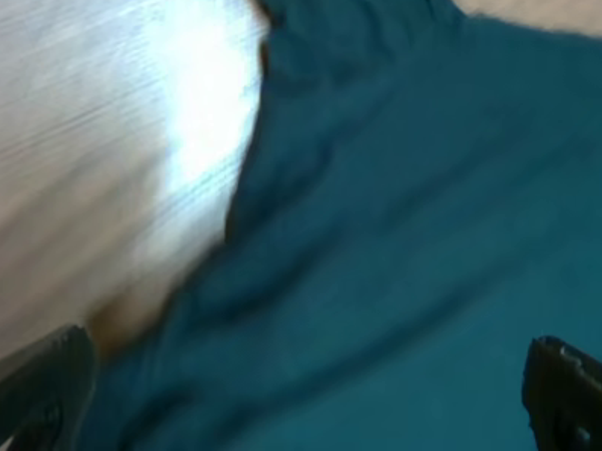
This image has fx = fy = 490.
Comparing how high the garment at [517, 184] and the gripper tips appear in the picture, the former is higher.
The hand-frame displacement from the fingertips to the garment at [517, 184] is 13.3 cm to the right, 7.0 cm down and 21.3 cm forward.
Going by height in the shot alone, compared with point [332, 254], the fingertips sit lower.
